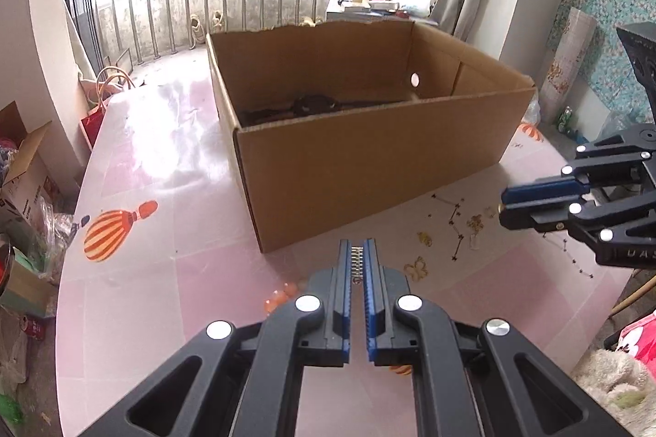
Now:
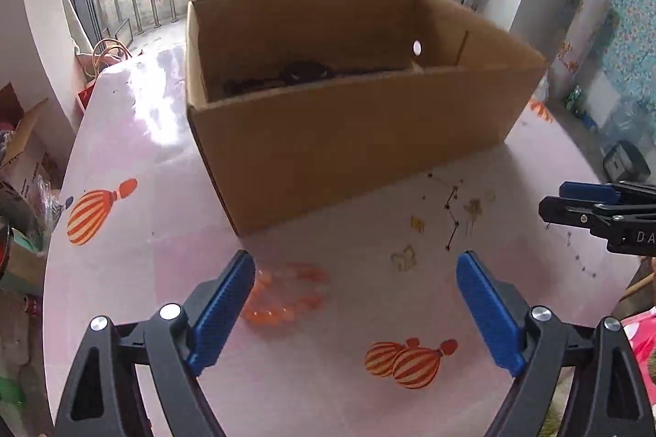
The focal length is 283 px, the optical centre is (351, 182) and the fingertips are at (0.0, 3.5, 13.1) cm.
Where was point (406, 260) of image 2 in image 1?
[418, 271]
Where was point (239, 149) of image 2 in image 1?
[274, 172]
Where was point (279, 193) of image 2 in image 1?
[303, 213]
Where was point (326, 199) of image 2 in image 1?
[343, 219]
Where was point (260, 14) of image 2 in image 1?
[273, 49]
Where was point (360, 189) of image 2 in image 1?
[372, 210]
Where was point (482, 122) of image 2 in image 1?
[477, 145]
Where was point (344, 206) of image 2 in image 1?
[359, 225]
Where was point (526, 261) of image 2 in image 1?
[526, 267]
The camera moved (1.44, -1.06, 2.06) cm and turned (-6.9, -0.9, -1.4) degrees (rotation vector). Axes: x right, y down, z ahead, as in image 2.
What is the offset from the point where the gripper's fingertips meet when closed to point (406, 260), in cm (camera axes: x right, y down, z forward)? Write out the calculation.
Same point in image 1: (418, 271)
Lens distortion: small
With the camera's turn undone = (418, 271) rotated by (6.9, 0.9, 1.4) degrees = (419, 237)
Shift in y = 237 - 260 = -23 px
Pixels from centre = 237 - 182 = 55 px
Depth = (focal length * move down - pixels from centre * move ahead) / shift = (283 * (-1.06) - 55 * 2.06) / (-23) = (-299.98 - 113.3) / (-23) = -413.28 / (-23) = 18.0 cm
Right of the camera: about 3.6 cm
Down from the camera: about 5.2 cm
Offset = (right, down, depth) - fingertips = (3.6, 5.2, 18.0) - (0.0, 3.5, 13.1) = (3.6, 1.7, 4.9) cm
Would the fingertips close on that exact spot? no
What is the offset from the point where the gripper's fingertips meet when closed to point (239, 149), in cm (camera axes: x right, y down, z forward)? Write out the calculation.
Same point in image 1: (274, 172)
Lens distortion: too large to triangulate
Estimated depth: about 12.5 cm
Right of the camera: about -5.2 cm
Down from the camera: about -1.5 cm
Offset = (right, down, depth) - fingertips = (-5.2, -1.5, 12.5) - (0.0, 3.5, 13.1) = (-5.2, -5.0, -0.6) cm
Would the fingertips close on that exact spot? no
